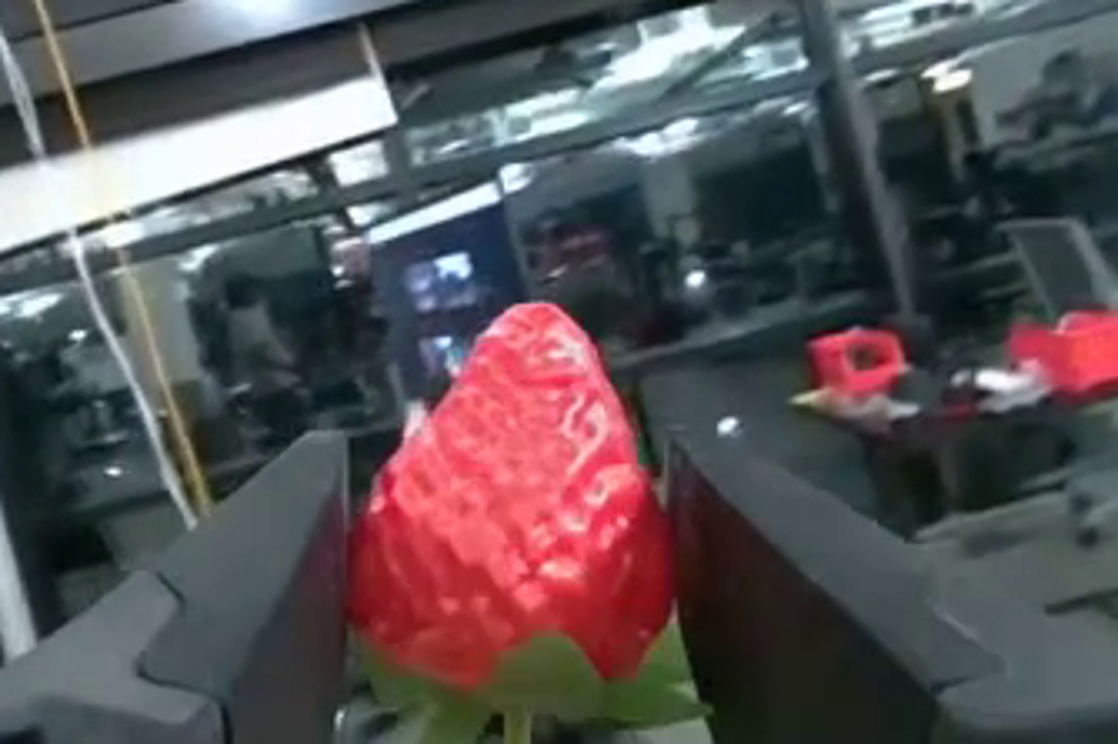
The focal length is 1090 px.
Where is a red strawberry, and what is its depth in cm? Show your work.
Position in the image: (515, 508)
Endpoints: (359, 645), (669, 522)
Apparent size = √((669 − 359)² + (645 − 522)²) = 334 px
Real size ≈ 3.0 cm
Depth = focal length × real size ÷ apparent size = 1090 × 3.0 ÷ 334 = 9.8 cm
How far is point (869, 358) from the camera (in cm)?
302.6
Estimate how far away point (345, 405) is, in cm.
396.1
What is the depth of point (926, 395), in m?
2.736
